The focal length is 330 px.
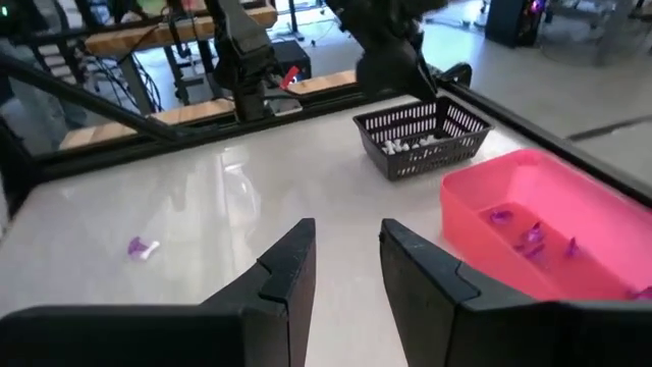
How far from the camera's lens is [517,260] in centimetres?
25.1

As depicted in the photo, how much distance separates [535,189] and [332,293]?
0.245m

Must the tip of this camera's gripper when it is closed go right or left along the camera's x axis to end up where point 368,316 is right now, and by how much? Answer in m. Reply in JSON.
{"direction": "right", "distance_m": 0.028}

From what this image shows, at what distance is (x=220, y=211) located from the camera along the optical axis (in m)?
0.421

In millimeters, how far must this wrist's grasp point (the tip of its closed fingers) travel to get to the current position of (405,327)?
32

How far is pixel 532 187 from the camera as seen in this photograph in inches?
14.17

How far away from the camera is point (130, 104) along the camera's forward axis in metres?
1.465

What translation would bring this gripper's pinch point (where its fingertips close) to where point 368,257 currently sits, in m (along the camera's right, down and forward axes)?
(0.035, 0.058, 0.233)

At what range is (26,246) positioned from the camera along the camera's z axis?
1.331ft

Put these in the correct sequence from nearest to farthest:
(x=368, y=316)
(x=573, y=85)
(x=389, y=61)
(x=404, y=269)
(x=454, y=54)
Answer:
(x=404, y=269), (x=368, y=316), (x=389, y=61), (x=573, y=85), (x=454, y=54)

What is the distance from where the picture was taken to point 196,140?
21.73 inches

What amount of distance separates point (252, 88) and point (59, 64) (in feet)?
4.321

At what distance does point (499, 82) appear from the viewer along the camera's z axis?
2.539m

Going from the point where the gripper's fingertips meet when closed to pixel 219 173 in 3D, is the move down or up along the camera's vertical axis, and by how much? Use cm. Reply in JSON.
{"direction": "up", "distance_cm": 3.2}

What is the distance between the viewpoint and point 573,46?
9.714 ft

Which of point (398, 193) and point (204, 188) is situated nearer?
point (398, 193)

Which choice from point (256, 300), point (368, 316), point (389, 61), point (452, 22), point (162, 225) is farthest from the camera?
point (452, 22)

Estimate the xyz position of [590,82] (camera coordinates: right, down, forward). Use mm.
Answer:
(1944, -737, 2395)

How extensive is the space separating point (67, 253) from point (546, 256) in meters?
0.521

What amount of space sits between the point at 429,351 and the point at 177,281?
325mm

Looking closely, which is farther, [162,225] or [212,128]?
[212,128]

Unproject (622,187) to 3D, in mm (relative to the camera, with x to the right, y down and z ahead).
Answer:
(341, 4, 374)

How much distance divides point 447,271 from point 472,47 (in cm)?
367.8

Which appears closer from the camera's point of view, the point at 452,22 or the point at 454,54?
the point at 454,54

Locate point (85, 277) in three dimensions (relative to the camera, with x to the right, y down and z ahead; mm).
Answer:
(-259, 102, 356)

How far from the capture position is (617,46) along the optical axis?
279.6cm

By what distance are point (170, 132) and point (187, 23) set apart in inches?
42.00
